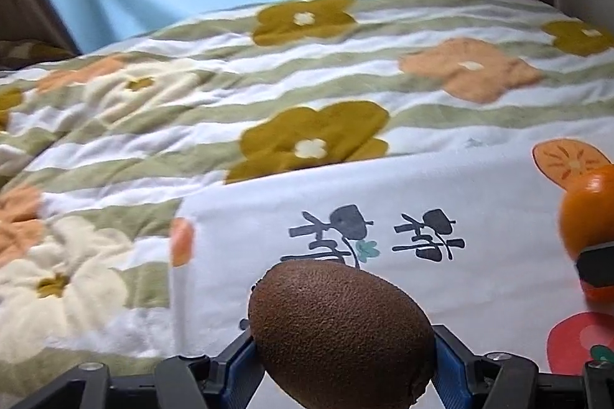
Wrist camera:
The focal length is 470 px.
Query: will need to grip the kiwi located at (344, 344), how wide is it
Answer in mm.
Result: Roughly 59mm.
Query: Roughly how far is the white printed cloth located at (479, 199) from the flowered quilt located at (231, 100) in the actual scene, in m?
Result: approx 0.660m
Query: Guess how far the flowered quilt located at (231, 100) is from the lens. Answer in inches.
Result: 34.6in, roughly.
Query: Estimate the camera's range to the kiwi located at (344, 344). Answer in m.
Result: That's 0.122m.
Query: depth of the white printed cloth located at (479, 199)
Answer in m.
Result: Roughly 0.363m.
